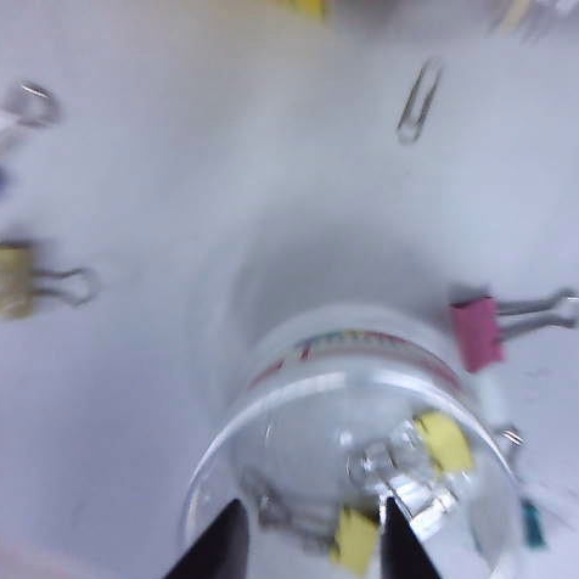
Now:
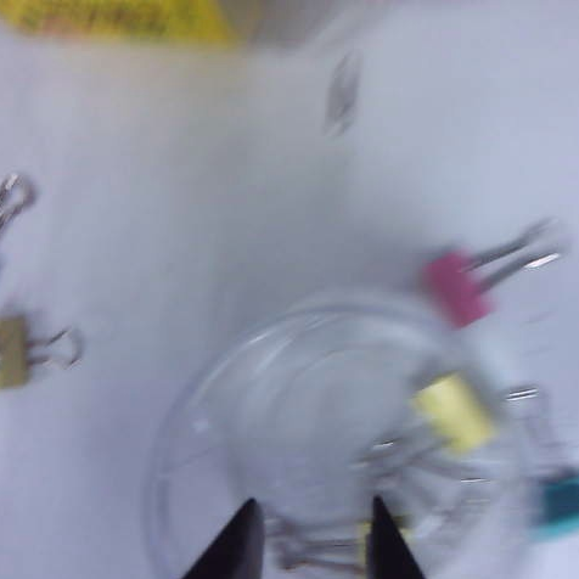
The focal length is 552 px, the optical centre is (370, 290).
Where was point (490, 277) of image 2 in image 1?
[513, 327]
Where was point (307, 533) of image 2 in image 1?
[288, 502]
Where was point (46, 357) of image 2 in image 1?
[54, 291]
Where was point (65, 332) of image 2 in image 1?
[78, 272]
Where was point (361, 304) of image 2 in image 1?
[385, 321]
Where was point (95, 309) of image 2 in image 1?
[113, 256]
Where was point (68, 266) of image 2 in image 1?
[89, 204]
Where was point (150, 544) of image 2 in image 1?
[135, 484]
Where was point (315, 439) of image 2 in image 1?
[311, 429]
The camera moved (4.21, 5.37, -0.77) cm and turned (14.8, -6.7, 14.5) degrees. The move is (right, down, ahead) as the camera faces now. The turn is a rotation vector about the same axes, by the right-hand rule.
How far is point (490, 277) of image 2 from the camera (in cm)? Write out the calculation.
Same point in image 1: (513, 327)
Lens distortion: small
With the camera's turn undone = (513, 327) rotated by (-14.8, 6.7, -14.5) degrees = (616, 429)
Shift in y = 429 - 277 = 152 px
Pixels from centre = 429 - 290 = 139 px
Depth = (focal length · move down - pixels from centre · move ahead) / shift = (552 · 5.37 - 139 · (-0.77)) / 152 = (2964.24 - (-107.03)) / 152 = 3071.27 / 152 = 20.2 cm
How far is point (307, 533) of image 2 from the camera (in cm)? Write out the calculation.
Same point in image 1: (288, 502)
Lens distortion: small
With the camera's turn undone = (288, 502) rotated by (-14.8, 6.7, -14.5) degrees = (429, 693)
Shift in y = 693 - 533 = 160 px
Pixels from centre = 693 - 290 = 403 px
Depth = (focal length · move down - pixels from centre · move ahead) / shift = (552 · 5.37 - 403 · (-0.77)) / 160 = (2964.24 - (-310.31)) / 160 = 3274.55 / 160 = 20.5 cm
